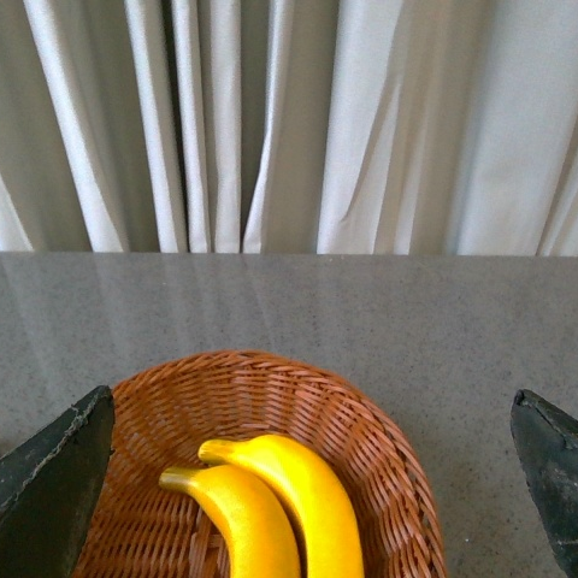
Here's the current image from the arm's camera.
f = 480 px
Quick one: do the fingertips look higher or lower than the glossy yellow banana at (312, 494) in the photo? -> Higher
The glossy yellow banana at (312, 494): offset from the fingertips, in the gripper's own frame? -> 1.5 cm to the right, 17.4 cm down and 10.9 cm forward
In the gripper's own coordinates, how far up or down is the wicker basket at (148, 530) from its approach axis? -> 21.5 cm down
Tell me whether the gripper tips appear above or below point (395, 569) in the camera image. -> Above
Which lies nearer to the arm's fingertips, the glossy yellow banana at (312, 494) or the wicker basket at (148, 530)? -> The glossy yellow banana
